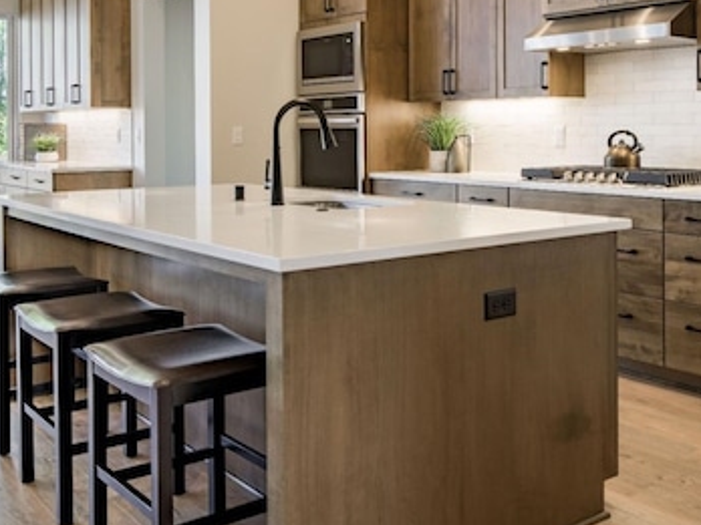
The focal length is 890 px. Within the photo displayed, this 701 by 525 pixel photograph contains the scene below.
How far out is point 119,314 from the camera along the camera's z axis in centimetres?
284

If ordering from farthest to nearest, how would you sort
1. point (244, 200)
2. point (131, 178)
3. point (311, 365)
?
point (131, 178) > point (244, 200) > point (311, 365)

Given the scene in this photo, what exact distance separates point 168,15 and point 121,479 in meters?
5.41

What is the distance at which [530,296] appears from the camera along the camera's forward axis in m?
2.42

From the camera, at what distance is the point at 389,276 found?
2.12 meters

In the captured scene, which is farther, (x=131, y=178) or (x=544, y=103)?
(x=131, y=178)

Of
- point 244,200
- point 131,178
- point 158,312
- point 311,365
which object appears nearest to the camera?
point 311,365

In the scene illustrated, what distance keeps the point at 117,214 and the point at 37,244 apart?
1.05 m

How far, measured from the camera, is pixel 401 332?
2.16 m

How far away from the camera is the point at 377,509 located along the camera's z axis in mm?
2167

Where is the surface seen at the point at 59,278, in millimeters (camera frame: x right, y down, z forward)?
(-1110, 57, 3455)

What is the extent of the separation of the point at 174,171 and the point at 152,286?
12.9 ft

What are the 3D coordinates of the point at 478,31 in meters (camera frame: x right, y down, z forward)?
(0.76, -1.38, 5.15)

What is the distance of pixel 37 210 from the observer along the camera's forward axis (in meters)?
3.28

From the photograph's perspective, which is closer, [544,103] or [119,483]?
[119,483]

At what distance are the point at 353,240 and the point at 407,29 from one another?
12.4 feet

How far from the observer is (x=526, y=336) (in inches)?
95.3

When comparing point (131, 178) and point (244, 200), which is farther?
point (131, 178)

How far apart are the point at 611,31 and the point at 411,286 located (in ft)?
8.49

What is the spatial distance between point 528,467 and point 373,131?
135 inches

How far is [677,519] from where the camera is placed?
264 cm

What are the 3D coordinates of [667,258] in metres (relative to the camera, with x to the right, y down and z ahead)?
(1.40, -0.02, 3.87)

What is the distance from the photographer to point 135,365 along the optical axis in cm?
222
